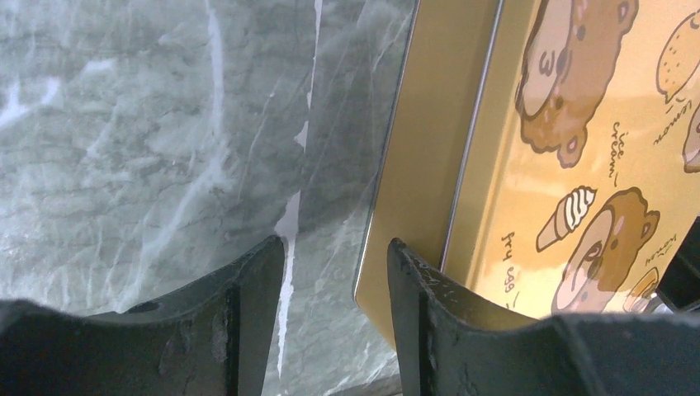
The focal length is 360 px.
> Pixel (x=588, y=274) — depth?
Approximately 16.4 cm.
> Find the depth of pixel (x=276, y=358).
Approximately 17.8 cm.
> Could you tell me how far apart pixel (x=110, y=294) and pixel (x=509, y=228) really are?
Approximately 14.5 cm.
> Depth reading at pixel (x=571, y=127)?
Approximately 12.2 cm.
> Given 6 cm, is pixel (x=546, y=217) nearer the camera than that? (Y/N)
N.
> Estimate how far from the lens pixel (x=509, y=228) is.
Approximately 12.3 cm.
